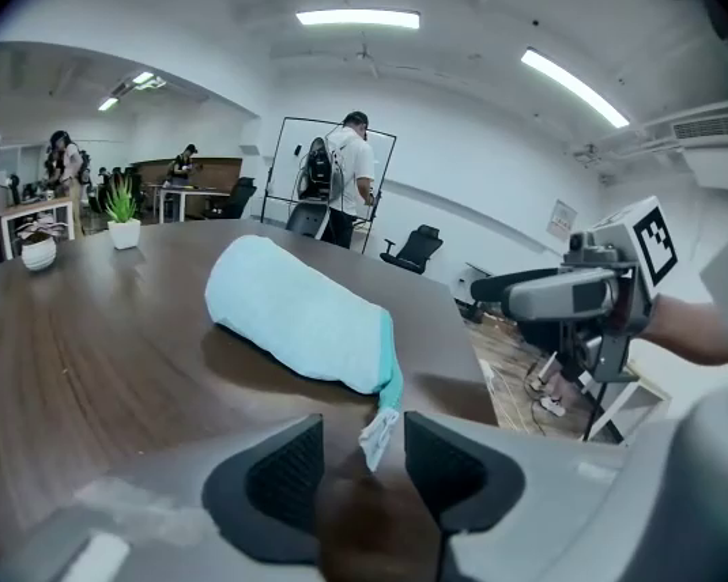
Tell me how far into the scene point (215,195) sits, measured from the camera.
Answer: 287 centimetres.
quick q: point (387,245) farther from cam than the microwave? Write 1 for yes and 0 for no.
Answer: No microwave in view, so I can't say.
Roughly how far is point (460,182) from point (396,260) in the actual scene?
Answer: 144 centimetres.
